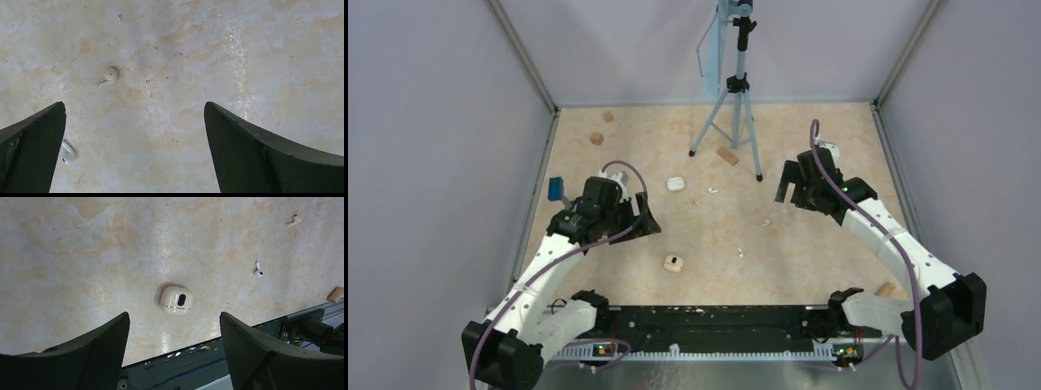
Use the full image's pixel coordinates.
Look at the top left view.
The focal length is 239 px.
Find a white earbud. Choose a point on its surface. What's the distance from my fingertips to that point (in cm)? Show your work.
Where the fingertips would meet: pixel (134, 106), depth ≈ 14.9 cm
White earbud: pixel (70, 154), depth ≈ 32.3 cm
Ahead = object depth - fingertip depth = 32.3 - 14.9 = 17.4 cm
Right of the fingertips ≈ -9.3 cm
Down from the fingertips ≈ 9.0 cm
Straight-line distance = sqrt(ahead^2 + right^2 + down^2) = sqrt(17.4^2 + (-9.3)^2 + 9.0^2) = 21.7 cm
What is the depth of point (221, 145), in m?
0.116
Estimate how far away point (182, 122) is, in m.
0.294
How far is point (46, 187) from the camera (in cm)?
11.6
